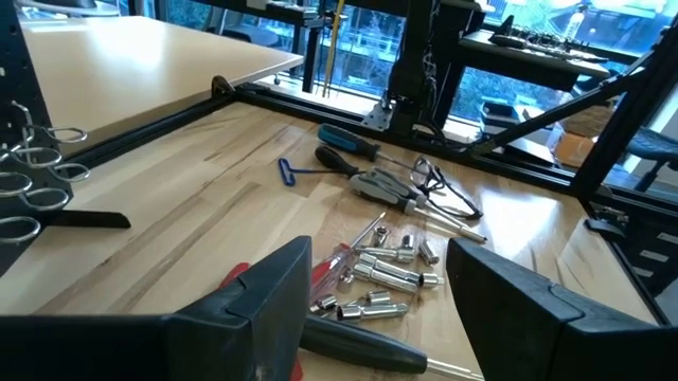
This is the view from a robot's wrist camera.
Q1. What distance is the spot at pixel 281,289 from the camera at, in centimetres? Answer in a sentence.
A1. The camera sees the spot at pixel 281,289 at a depth of 7.2 cm.

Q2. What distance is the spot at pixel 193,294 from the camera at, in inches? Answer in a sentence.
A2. From the lens, the spot at pixel 193,294 is about 12.6 in away.

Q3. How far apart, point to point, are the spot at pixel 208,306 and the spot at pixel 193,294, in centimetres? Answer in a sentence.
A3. Measured in 3D, the distance from the spot at pixel 208,306 to the spot at pixel 193,294 is 28.9 cm.

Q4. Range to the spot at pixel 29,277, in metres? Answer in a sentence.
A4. The spot at pixel 29,277 sits 0.303 m from the camera.

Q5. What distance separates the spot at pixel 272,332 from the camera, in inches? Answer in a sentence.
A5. In this image, the depth of the spot at pixel 272,332 is roughly 2.7 in.

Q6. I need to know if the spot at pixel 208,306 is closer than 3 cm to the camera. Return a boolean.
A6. false

